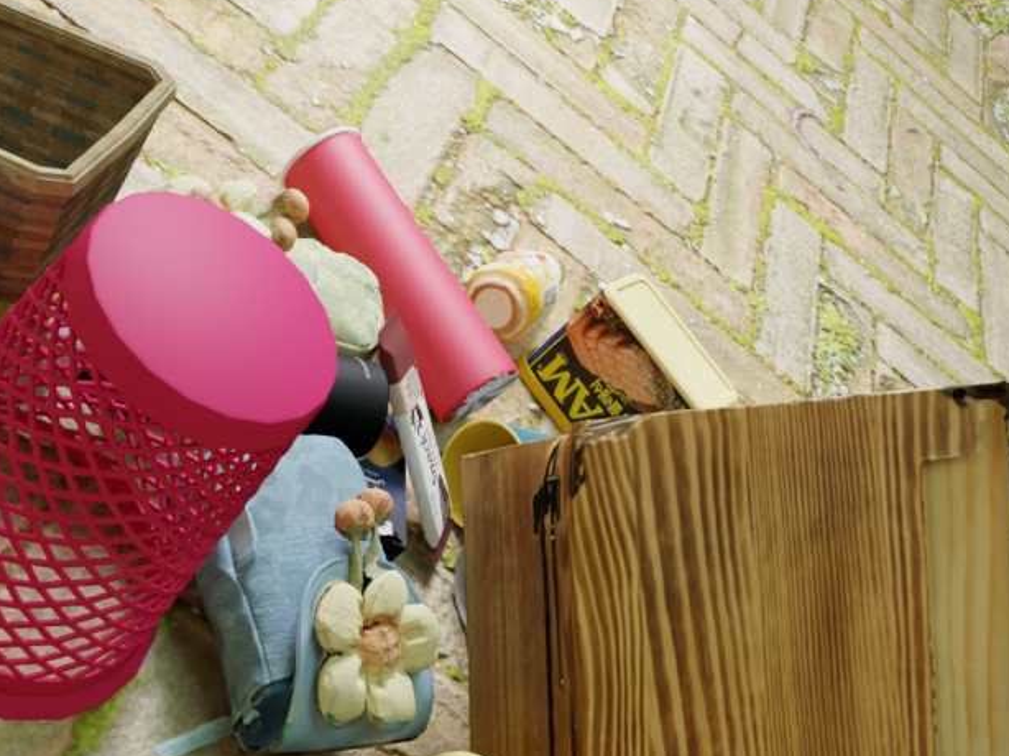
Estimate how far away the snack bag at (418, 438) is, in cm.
97.5
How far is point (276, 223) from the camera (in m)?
0.89
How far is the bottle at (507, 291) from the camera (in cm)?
118.9
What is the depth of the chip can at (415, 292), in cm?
109.3
